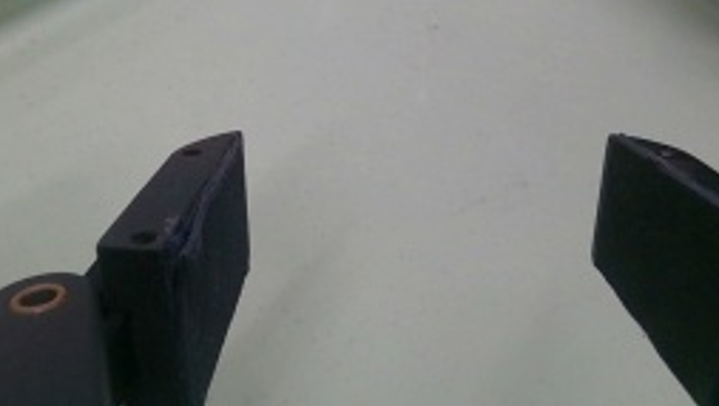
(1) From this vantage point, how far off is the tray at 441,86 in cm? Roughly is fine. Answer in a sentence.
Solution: It's about 22 centimetres away.
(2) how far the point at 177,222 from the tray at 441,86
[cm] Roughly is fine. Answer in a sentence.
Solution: That's roughly 16 centimetres.
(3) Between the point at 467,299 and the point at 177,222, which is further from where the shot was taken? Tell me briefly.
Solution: The point at 467,299.
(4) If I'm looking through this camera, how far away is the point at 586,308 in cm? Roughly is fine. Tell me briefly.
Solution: 19 centimetres from the camera.
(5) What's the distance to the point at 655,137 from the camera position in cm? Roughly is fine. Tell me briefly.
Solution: Roughly 25 centimetres from the viewpoint.
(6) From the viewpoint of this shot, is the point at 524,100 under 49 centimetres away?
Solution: Yes.
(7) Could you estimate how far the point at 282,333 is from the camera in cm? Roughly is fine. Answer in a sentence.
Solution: The depth is 16 centimetres.
